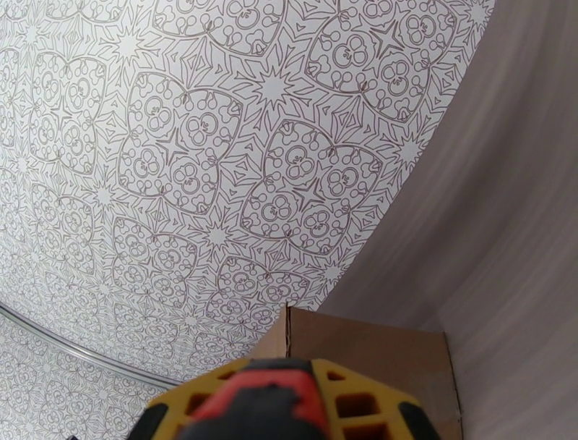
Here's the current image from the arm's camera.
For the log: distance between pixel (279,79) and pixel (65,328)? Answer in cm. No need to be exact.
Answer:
87
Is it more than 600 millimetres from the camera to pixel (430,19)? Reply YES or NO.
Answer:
NO
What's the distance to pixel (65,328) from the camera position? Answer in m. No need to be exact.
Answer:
0.66
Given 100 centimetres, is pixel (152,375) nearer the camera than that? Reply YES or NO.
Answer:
YES
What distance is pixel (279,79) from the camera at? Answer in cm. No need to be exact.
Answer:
35
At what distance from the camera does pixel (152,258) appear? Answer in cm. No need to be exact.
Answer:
51
